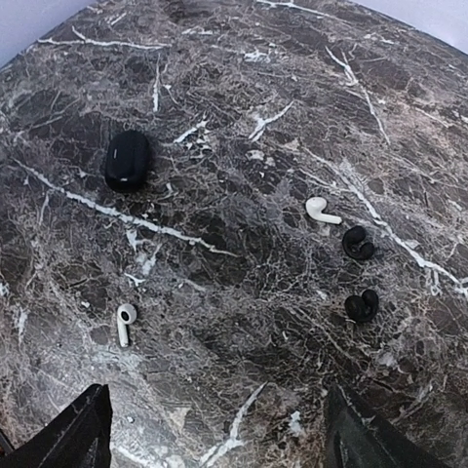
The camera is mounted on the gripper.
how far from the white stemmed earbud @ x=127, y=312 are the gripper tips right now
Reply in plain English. The straight-line distance between the gripper tips and the white stemmed earbud @ x=127, y=312 is 14.9 centimetres.
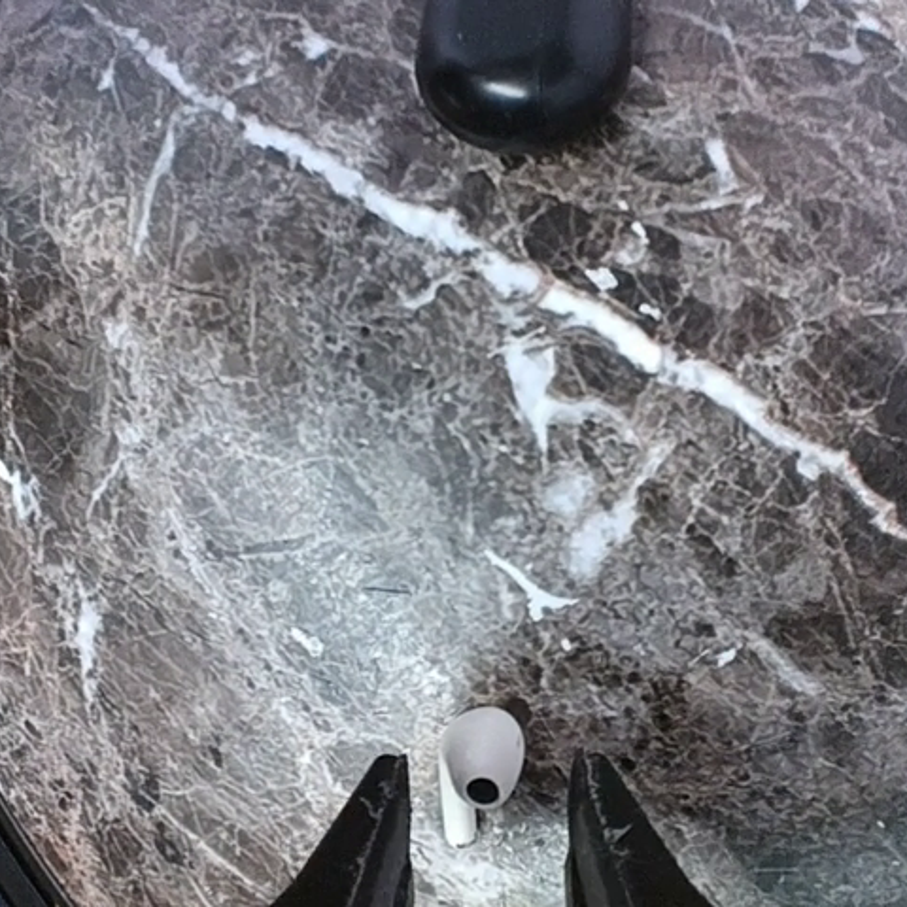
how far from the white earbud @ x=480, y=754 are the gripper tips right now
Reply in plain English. The straight-line distance between the gripper tips and the white earbud @ x=480, y=754 is 0.7 centimetres.
